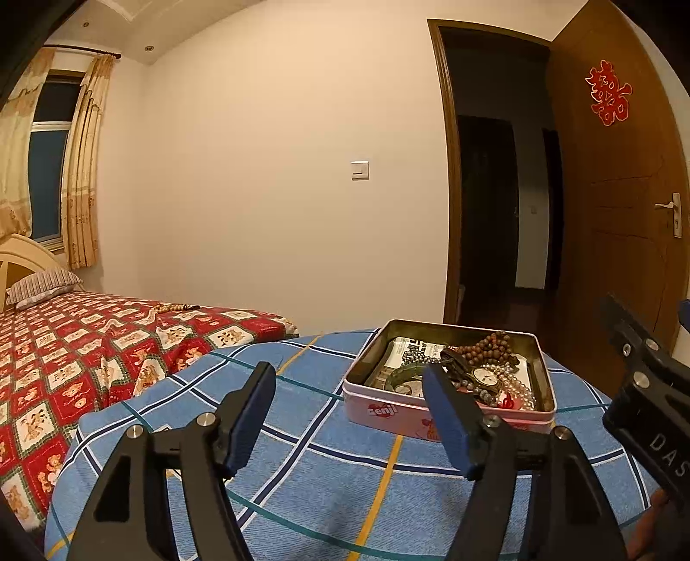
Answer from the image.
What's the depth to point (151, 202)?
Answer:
5.0 feet
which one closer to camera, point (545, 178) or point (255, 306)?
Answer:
point (255, 306)
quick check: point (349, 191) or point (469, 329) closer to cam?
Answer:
point (469, 329)
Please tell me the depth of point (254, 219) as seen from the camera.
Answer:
4.6 feet
